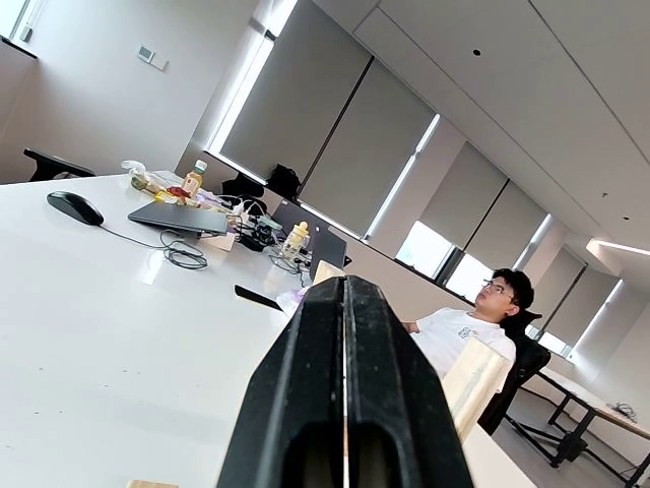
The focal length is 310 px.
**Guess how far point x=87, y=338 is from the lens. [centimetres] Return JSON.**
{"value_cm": 35.6}

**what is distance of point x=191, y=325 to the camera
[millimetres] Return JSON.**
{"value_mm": 495}

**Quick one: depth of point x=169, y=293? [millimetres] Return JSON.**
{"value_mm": 554}

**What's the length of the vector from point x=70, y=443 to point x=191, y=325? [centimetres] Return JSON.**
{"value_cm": 25.4}

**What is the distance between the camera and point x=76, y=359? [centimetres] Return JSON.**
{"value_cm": 32.2}

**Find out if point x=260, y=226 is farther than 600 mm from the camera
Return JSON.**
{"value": true}

